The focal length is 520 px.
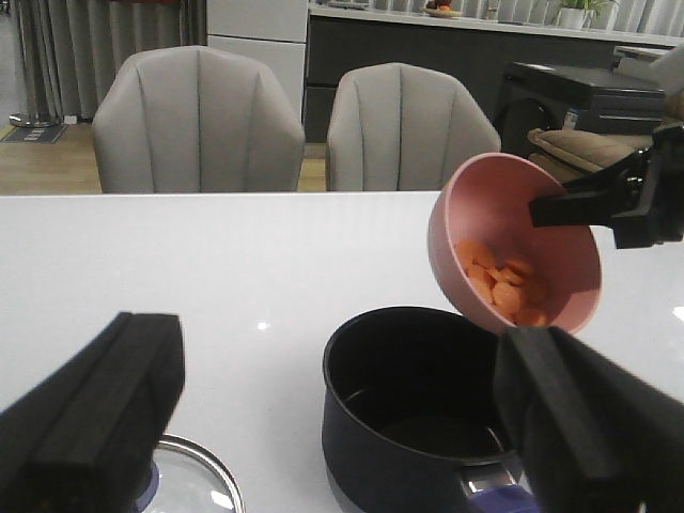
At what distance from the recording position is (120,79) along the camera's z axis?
123.3cm

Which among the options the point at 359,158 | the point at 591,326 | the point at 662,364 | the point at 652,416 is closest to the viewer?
the point at 652,416

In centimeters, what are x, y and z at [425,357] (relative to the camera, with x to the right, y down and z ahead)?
(7.7, 11.5, 48.6)

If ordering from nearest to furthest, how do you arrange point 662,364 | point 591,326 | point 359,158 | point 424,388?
point 424,388 → point 662,364 → point 591,326 → point 359,158

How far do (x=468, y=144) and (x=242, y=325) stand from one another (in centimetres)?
100.9

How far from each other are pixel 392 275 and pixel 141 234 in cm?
35.6

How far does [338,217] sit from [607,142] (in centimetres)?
128.4

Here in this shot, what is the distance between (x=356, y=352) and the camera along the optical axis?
466 millimetres

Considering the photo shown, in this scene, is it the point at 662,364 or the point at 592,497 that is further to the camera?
the point at 662,364

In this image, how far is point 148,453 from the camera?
3.46 inches

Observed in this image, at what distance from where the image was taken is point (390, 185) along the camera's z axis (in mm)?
1466

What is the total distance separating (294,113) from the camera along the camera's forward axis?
1314 millimetres

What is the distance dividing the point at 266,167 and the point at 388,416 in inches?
37.53

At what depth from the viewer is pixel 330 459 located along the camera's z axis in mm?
398

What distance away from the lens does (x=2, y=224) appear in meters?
0.724

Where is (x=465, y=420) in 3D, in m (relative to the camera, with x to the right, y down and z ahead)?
(0.108, 0.165, 0.463)

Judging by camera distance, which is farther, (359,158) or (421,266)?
(359,158)

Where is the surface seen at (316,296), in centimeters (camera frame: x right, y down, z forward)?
(-3.2, 7.8, 64.0)

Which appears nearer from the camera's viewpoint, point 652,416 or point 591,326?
point 652,416

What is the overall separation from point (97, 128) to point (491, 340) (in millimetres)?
1041

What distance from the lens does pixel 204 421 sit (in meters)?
0.449

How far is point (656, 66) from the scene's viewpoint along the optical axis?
309 millimetres

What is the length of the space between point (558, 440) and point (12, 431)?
0.077 metres
